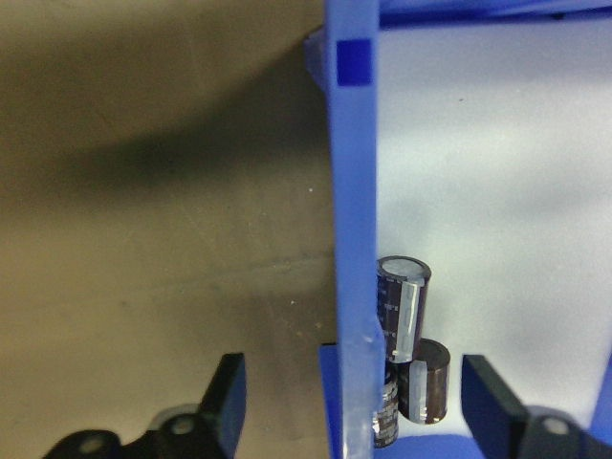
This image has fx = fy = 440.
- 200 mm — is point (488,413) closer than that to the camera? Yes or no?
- yes
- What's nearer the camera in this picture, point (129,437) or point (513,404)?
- Point (513,404) is closest.
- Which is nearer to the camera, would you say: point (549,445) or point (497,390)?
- I'd say point (549,445).
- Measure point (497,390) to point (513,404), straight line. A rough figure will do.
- approx 9 mm
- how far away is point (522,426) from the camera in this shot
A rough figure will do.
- Roughly 114 mm from the viewpoint.
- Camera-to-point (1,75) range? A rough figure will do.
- Its depth is about 207 mm.
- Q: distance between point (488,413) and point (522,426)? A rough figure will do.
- About 25 mm apart.
